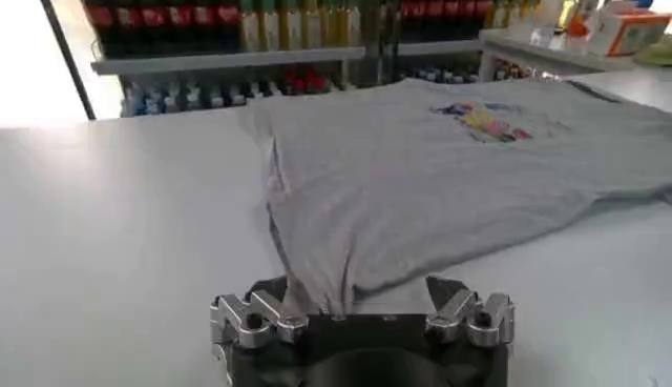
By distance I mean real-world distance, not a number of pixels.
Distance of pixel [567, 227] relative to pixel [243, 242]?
Just about 264 millimetres.

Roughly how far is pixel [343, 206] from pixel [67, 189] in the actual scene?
Best guess: 261 millimetres.

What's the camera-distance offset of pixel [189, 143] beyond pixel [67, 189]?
Depth difference is 88 millimetres.

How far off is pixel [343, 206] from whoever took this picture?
304 millimetres, roughly.

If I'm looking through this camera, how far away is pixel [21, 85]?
Approximately 1559 millimetres.

